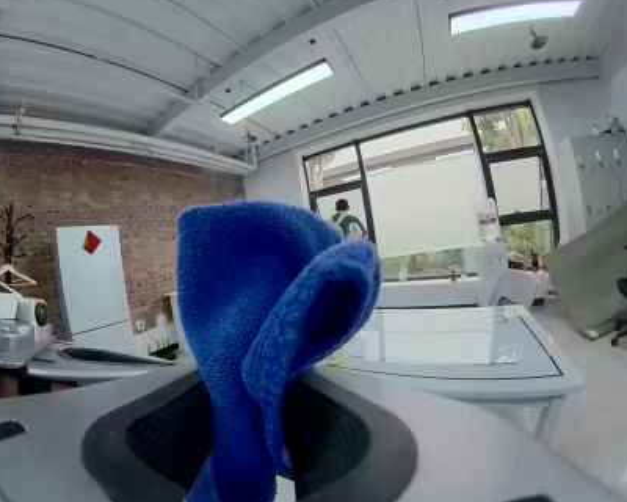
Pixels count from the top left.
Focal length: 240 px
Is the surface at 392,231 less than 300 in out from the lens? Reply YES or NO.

YES

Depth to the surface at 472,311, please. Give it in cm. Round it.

95 cm

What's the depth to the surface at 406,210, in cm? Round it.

343 cm

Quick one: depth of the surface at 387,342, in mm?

811 mm

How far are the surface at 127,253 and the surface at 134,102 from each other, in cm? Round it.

171 cm

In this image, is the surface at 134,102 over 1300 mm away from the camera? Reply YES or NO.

YES

